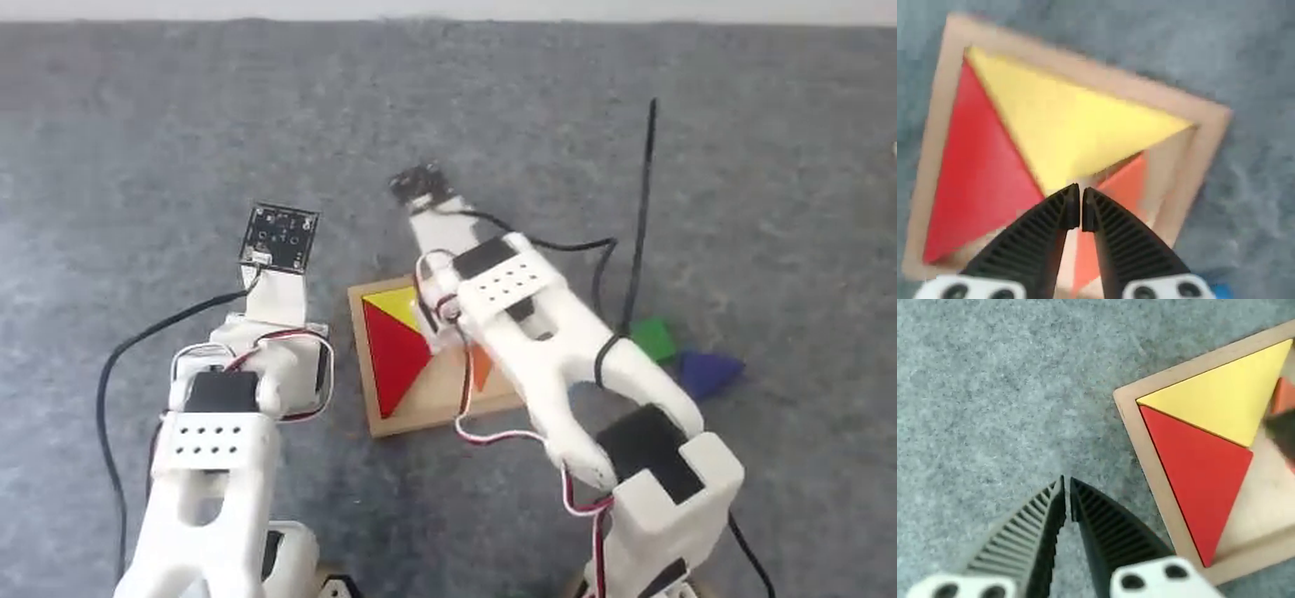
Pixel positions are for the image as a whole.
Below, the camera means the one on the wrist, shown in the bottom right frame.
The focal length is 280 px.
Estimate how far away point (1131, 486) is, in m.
0.17
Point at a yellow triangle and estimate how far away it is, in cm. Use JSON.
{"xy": [1220, 402], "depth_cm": 16.3}
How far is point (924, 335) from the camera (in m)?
0.18
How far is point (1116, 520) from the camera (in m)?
0.10
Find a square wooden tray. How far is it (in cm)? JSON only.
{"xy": [1152, 454], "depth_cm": 16.2}
